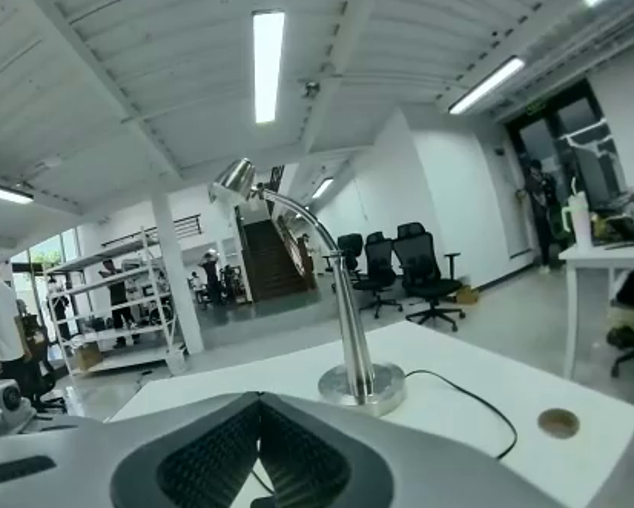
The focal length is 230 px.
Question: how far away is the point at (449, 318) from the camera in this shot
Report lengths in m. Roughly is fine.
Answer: Looks like 2.43 m.

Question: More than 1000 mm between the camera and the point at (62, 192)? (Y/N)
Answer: Y

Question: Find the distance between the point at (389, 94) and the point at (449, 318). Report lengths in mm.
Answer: Just about 2828 mm.

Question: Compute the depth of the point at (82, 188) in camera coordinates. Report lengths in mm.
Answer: About 2292 mm from the camera.

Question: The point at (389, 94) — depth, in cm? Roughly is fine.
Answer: It's about 287 cm away.

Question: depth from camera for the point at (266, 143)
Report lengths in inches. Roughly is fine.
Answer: It's roughly 131 in from the lens.

